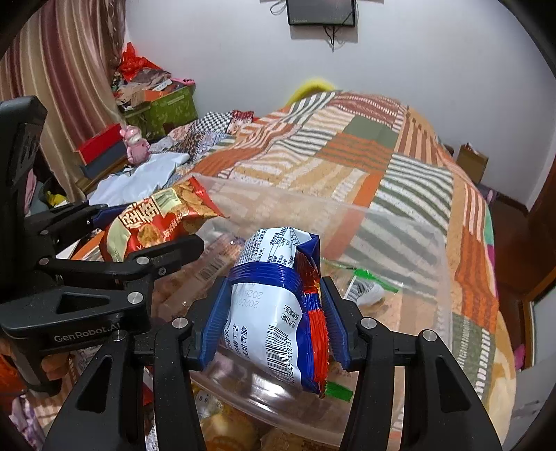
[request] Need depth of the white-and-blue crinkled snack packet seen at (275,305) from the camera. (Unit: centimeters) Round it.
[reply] 9 cm.
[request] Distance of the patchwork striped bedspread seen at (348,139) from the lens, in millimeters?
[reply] 361 mm.
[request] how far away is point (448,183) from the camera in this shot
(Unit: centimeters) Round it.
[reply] 26 cm.
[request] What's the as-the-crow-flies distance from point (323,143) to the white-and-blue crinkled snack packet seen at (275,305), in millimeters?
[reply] 345 mm.
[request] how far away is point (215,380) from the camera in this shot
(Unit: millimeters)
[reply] 132 mm.
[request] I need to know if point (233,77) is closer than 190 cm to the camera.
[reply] Yes.
